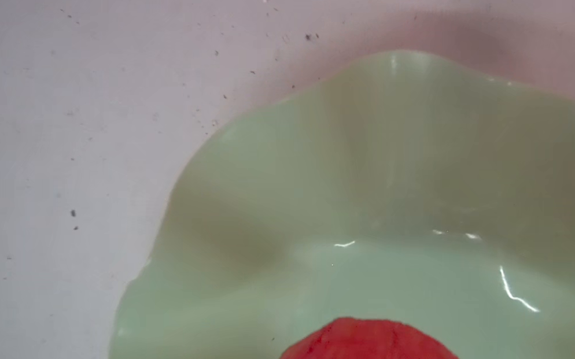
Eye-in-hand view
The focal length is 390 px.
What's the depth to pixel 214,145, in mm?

155

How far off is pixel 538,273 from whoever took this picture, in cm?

15.9

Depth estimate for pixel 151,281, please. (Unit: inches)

6.1

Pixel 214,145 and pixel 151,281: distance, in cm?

5.3

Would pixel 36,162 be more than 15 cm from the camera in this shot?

Yep.

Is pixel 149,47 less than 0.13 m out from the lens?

Nope.

